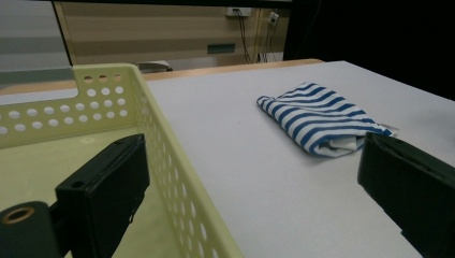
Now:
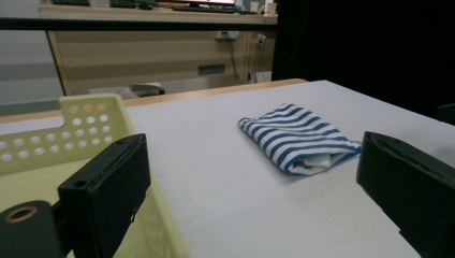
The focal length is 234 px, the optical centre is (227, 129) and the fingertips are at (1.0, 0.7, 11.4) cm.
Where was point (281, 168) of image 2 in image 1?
[306, 148]
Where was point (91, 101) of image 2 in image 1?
[106, 71]
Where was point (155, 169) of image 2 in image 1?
[175, 144]
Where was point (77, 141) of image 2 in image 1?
[92, 113]
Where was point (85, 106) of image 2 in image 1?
[100, 77]
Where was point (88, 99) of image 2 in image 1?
[103, 69]
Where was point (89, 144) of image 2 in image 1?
[104, 117]
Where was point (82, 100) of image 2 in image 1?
[96, 69]
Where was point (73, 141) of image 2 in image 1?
[87, 113]
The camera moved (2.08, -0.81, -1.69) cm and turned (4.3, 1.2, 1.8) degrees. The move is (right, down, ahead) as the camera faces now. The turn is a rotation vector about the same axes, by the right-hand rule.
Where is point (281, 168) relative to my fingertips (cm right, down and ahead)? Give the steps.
Same point in image 1: (306, 148)
Lens distortion: small
With the camera's turn undone = (306, 148) rotated by (-4.3, -1.2, -1.8) degrees = (302, 163)
Disparity in x = 302 − 281 = 21 px
Pixels from centre = 302 − 227 = 75 px
Depth = (focal length × move right − pixels from centre × move ahead) ÷ disparity = (234 × 2.08 − 75 × (-1.69)) ÷ 21 = (486.72 − (-126.75)) ÷ 21 = 613.47 ÷ 21 = 29.2 cm
Right of the camera = (x − centre x) × depth ÷ focal length = (281 − 227) × 29.2 ÷ 234 = 6.7 cm
Down from the camera = (y − centre y) × depth ÷ focal length = (168 − 129) × 29.2 ÷ 234 = 4.9 cm
From the fingertips = (right, down, depth) − fingertips = (6.7, 4.9, 29.2) − (1.0, 0.7, 11.4) = (5.7, 4.2, 17.8) cm
Between the fingers? no
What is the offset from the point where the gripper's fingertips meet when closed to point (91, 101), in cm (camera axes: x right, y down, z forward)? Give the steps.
Same point in image 1: (106, 71)
Lens distortion: small
With the camera's turn undone = (106, 71) rotated by (-4.3, -1.2, -1.8) degrees = (100, 93)
Disparity in x = 100 − 91 = 9 px, too small to triangulate
Depth ≈ 28.5 cm
Right of the camera = (x − centre x) × depth ÷ focal length = (91 − 227) × 28.5 ÷ 234 = -16.6 cm
Down from the camera = (y − centre y) × depth ÷ focal length = (101 − 129) × 28.5 ÷ 234 = -3.4 cm
From the fingertips = (right, down, depth) − fingertips = (-16.6, -3.4, 28.5) − (1.0, 0.7, 11.4) = (-17.6, -4.1, 17.1) cm
Between the fingers? no
